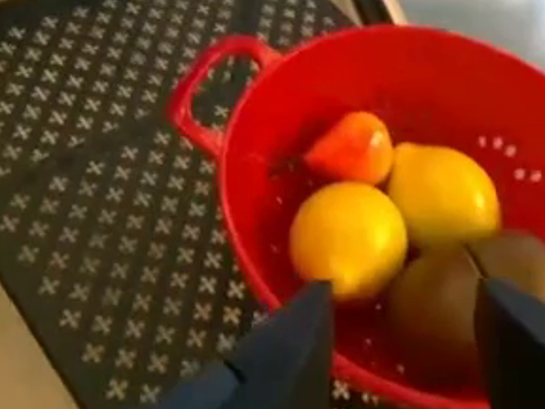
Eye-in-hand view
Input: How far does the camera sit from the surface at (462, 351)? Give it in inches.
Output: 7 in
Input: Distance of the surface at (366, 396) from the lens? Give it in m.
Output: 0.23 m
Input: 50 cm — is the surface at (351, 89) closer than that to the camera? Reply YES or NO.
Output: YES
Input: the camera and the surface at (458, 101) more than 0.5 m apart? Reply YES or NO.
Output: NO
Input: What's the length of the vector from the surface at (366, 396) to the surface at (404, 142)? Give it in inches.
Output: 4 in
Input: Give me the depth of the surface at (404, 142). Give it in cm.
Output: 25 cm
